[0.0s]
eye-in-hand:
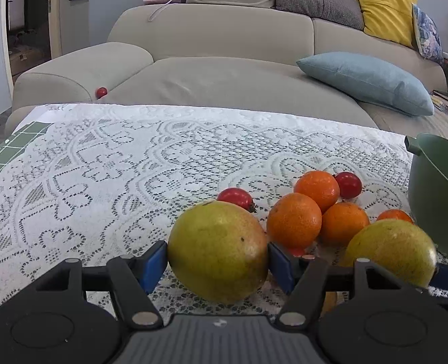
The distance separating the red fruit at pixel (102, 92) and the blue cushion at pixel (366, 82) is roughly 74.5 cm.
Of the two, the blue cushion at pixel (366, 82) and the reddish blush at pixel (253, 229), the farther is the blue cushion.
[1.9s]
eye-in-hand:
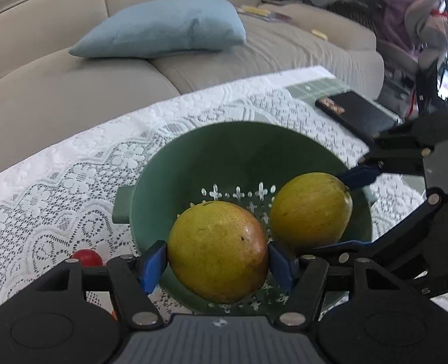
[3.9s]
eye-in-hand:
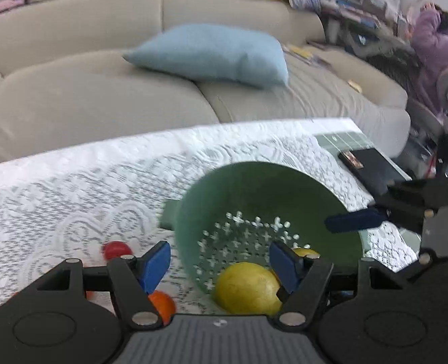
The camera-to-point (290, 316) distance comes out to 6.1 cm.
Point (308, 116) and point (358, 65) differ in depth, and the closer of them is point (308, 116).
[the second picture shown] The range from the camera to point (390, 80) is 146.8 cm.
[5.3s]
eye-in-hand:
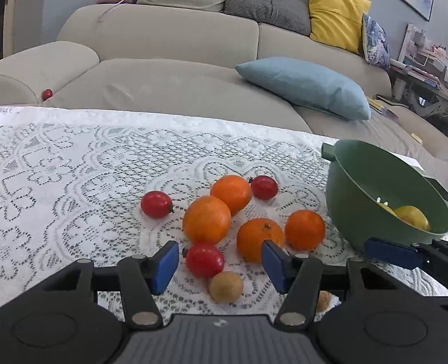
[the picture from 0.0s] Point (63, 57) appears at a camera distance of 62.8 cm.
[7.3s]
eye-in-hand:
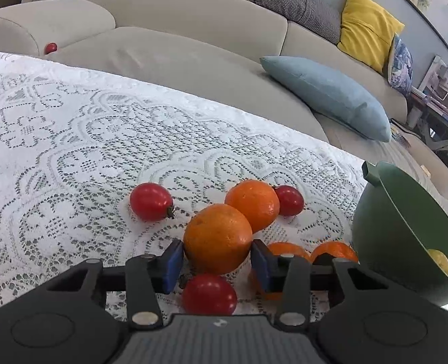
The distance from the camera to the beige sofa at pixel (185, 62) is 53.8 cm.
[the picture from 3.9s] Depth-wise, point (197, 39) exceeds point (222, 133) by 13.3 cm.
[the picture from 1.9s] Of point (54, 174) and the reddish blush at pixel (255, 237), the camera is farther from point (54, 174).
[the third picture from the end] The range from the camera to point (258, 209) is 33.5 cm.
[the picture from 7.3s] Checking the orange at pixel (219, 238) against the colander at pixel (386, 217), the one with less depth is the orange.
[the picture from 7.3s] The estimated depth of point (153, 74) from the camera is 44.6 cm.
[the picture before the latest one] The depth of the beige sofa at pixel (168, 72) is 71.4 cm.
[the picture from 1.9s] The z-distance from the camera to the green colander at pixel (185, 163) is 24.4 cm.
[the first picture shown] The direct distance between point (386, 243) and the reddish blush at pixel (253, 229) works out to 8.8 cm.
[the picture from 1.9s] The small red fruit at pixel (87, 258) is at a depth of 20.6 cm.
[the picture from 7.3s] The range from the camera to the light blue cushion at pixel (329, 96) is 64.4 cm.
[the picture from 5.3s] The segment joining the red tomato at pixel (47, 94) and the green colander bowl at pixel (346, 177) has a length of 70.4 cm.
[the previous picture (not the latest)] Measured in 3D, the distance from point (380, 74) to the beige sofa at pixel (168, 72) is 135.9 cm.
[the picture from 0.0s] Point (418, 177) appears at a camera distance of 20.7 cm.
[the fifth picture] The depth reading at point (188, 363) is 4.4 cm.
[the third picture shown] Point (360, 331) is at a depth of 4.9 cm.
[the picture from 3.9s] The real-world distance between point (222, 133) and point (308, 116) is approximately 30.5 cm.
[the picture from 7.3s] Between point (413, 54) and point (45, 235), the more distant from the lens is point (413, 54).
